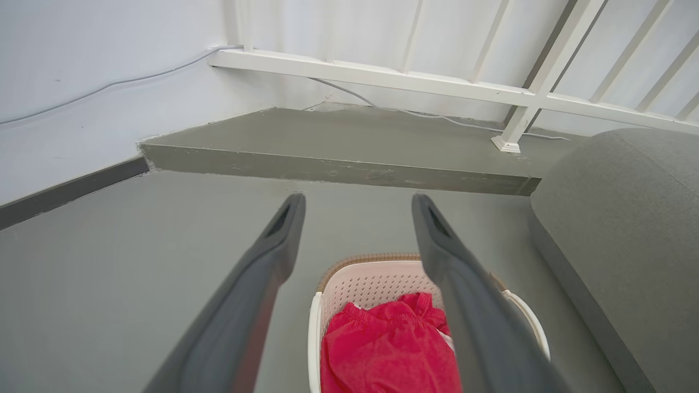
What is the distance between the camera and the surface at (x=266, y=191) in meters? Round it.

0.64m.

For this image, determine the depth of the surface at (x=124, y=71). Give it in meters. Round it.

0.49m.

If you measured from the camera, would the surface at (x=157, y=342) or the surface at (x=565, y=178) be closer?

The surface at (x=157, y=342).

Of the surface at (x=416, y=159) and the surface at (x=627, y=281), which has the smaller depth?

The surface at (x=627, y=281).

